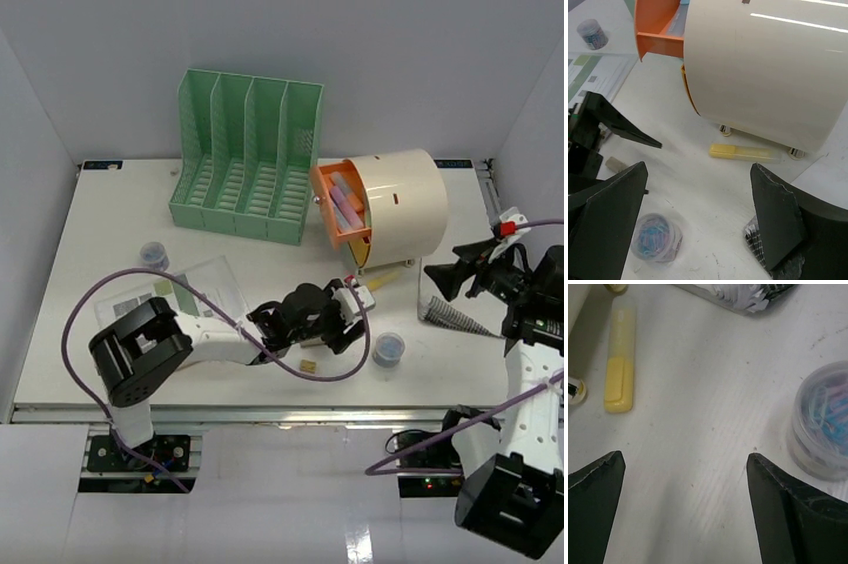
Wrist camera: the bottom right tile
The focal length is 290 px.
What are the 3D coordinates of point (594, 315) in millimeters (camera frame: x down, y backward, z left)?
(-109, -279, 114)

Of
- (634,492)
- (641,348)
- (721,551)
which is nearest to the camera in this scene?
(721,551)

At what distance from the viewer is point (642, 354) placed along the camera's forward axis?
25.3 centimetres

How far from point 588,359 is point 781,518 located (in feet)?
0.767

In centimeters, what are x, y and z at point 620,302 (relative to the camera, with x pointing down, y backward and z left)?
(-11.8, -27.2, 8.5)

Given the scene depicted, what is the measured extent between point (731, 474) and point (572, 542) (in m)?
0.130

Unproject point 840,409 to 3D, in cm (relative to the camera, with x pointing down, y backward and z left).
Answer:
(-0.9, -16.5, -7.5)

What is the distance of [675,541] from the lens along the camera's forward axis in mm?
192

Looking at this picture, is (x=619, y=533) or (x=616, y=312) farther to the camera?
(x=616, y=312)

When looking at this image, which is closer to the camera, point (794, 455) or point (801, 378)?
point (794, 455)

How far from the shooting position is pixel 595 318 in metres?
0.277

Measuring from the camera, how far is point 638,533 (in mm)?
197

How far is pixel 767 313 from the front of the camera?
249 millimetres

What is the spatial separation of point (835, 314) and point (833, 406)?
11.3cm

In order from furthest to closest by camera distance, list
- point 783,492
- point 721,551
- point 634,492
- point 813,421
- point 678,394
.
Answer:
point 678,394 → point 634,492 → point 721,551 → point 813,421 → point 783,492

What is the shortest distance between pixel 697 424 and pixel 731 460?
0.129 feet

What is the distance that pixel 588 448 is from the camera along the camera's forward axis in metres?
0.227

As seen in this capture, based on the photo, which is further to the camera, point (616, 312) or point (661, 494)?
point (616, 312)

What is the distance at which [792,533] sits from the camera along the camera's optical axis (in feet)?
0.265

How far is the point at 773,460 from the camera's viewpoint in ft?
0.665

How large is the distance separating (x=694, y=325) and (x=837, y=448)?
0.539ft

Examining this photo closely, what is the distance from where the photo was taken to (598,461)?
126mm

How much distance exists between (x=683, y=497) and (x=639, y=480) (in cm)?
3.7
